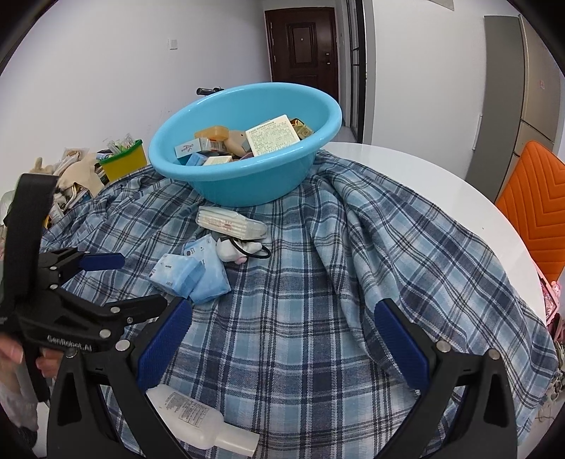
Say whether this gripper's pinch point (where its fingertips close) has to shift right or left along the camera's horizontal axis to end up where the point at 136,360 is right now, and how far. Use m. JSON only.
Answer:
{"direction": "left", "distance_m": 0.053}

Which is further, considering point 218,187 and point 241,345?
point 218,187

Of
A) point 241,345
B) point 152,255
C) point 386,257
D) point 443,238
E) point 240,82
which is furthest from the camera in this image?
point 240,82

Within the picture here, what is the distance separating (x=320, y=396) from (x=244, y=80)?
284.2 centimetres

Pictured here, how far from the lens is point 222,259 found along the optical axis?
227 millimetres

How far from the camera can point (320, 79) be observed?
313.5 centimetres

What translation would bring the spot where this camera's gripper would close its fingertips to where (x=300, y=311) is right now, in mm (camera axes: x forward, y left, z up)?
(74, -18, -37)

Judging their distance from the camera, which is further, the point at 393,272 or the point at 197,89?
the point at 197,89

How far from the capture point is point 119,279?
0.773 ft

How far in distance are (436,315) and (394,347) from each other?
13.5cm

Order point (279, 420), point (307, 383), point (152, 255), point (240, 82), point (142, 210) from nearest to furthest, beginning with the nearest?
point (279, 420), point (307, 383), point (152, 255), point (142, 210), point (240, 82)

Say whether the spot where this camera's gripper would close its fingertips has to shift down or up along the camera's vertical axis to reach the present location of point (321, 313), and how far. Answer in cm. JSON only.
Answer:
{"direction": "down", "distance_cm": 3.8}

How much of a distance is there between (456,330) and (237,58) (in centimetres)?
272.7

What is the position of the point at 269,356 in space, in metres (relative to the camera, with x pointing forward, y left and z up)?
(0.168, 0.010, -0.103)

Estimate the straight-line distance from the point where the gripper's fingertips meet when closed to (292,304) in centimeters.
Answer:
8.7

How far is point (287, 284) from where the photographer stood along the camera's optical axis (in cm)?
22.6

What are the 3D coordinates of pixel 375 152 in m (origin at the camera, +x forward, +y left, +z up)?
(0.468, -0.230, 0.207)

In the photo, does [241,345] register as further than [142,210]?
No

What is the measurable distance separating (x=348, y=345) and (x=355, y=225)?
0.134m

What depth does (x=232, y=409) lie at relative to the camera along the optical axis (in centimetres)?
13.6

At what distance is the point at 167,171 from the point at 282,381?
0.251 metres

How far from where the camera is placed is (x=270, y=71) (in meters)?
3.140

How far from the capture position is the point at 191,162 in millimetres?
312

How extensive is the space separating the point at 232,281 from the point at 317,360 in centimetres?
12.4

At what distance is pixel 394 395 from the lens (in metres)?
0.129

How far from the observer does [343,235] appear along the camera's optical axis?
0.246 m

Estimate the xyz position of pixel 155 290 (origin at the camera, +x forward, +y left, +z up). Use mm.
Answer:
(229, 155, -66)
